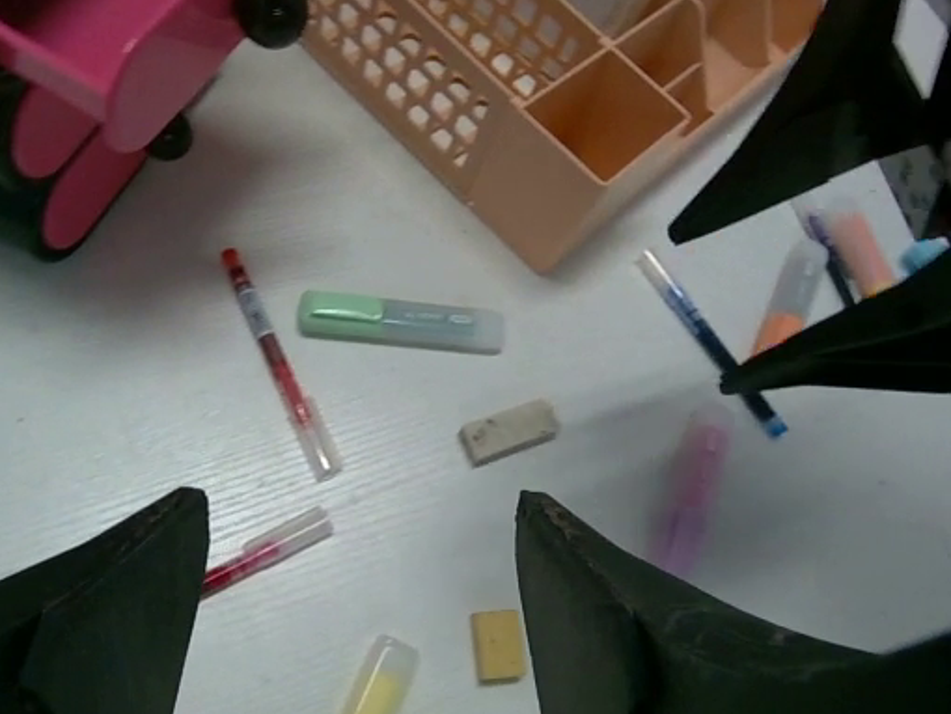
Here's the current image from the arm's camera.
(1) Is the red pen at (317, 446) neither left of the centre nor in the exact middle of the photo?
A. no B. yes
Solution: A. no
(2) Measuring the gap starting at the purple highlighter at (703, 450) and ending at the gripper, which direction would the ruler point, from the camera's view, left or right?
A. right B. left
Solution: B. left
(3) If I put my fingers on the left side of the purple highlighter at (703, 450), from the camera's view, are they between the purple highlighter at (703, 450) and the green highlighter at (334, 315)?
A. no B. yes
Solution: B. yes
(4) Turn the picture upside down. Is the yellow eraser at (496, 631) now to the right or left of the green highlighter at (334, 315)?
A. left B. right
Solution: A. left
